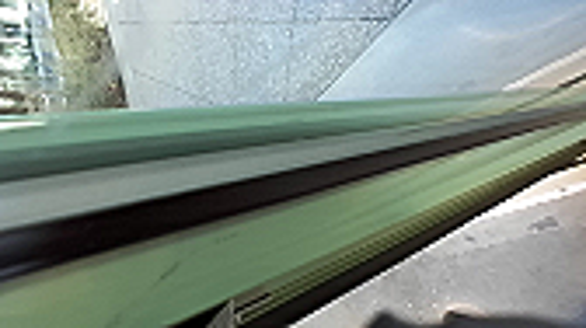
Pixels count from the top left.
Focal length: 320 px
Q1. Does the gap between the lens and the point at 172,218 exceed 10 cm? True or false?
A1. True.

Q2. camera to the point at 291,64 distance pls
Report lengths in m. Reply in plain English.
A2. The camera is separated from the point at 291,64 by 1.425 m.

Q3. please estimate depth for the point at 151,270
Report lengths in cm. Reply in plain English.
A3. Measured from the camera, the point at 151,270 is 13.9 cm away.

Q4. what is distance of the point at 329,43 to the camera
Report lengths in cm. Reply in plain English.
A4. The range from the camera to the point at 329,43 is 127.3 cm.

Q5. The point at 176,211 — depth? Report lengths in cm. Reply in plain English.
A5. The distance from the camera to the point at 176,211 is 14.3 cm.

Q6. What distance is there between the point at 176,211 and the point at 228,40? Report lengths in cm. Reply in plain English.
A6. The Euclidean distance from the point at 176,211 to the point at 228,40 measures 163.8 cm.

